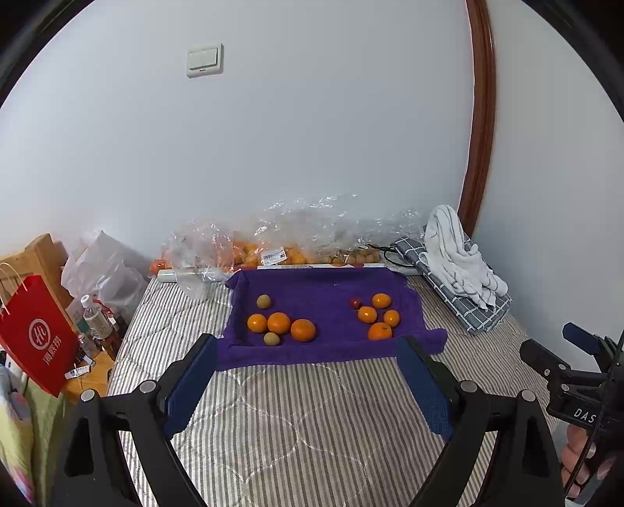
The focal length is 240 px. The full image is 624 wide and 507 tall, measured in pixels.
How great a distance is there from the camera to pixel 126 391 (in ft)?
0.880

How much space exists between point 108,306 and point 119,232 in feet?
0.746

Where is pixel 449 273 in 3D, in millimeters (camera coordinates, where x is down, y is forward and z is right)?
(7, 474, 317)

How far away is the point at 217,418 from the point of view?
0.890ft

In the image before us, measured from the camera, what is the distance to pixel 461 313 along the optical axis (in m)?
0.429

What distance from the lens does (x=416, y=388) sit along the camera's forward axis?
87 millimetres

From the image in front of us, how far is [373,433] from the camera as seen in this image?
26.4 cm

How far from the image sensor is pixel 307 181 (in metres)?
0.583

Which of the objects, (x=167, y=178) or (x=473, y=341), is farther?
(x=167, y=178)

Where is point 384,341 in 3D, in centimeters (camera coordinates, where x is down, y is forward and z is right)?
(11.5, 36.1, 12.2)

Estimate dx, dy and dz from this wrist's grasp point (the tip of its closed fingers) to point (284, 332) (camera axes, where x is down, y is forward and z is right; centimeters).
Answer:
(7.0, 26.5, -4.1)

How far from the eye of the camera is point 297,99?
463 millimetres

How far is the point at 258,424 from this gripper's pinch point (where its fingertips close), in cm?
23.4

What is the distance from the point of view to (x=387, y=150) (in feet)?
1.852

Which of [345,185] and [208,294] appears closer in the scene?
[208,294]

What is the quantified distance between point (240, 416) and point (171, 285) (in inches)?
14.18

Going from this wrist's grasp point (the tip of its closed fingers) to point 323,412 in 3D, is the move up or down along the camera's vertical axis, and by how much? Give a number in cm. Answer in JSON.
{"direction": "down", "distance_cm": 16.4}

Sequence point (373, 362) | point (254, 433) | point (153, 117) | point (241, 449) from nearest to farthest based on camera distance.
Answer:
point (241, 449) → point (254, 433) → point (373, 362) → point (153, 117)

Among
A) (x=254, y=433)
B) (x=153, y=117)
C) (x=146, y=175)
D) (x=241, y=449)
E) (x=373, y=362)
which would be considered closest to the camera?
(x=241, y=449)

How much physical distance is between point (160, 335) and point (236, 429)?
23.8cm

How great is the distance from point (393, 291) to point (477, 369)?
0.794 ft

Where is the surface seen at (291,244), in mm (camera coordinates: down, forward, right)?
(-62, 578, -40)

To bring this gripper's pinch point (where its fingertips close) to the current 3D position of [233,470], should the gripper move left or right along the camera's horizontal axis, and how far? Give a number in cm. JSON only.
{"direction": "left", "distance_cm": 9.2}

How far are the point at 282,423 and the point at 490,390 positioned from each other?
1.172 ft

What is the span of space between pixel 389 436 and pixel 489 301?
39.0 centimetres

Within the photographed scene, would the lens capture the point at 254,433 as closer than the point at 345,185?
Yes

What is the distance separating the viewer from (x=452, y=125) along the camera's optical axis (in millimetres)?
535
